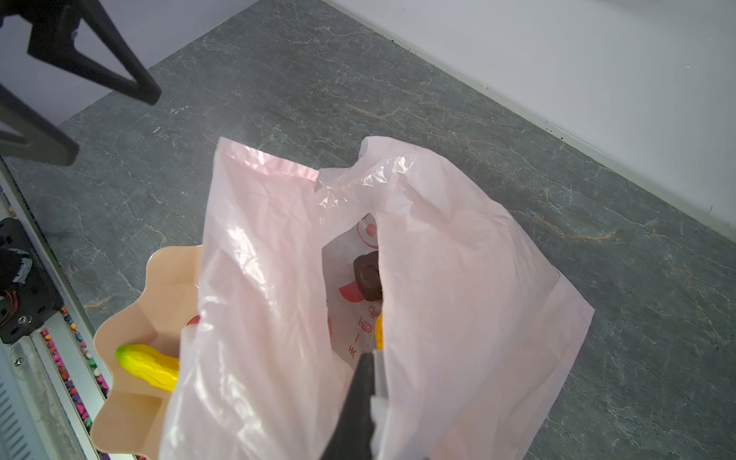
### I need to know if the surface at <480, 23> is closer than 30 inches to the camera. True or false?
true

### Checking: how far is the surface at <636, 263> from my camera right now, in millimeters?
It's roughly 365 millimeters from the lens.

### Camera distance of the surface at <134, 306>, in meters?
It's 0.309 meters away.

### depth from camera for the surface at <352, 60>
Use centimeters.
Estimated at 54.6 centimeters.

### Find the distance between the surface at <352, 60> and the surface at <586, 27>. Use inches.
It comes to 15.4 inches.

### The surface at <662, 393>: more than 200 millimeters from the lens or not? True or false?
true

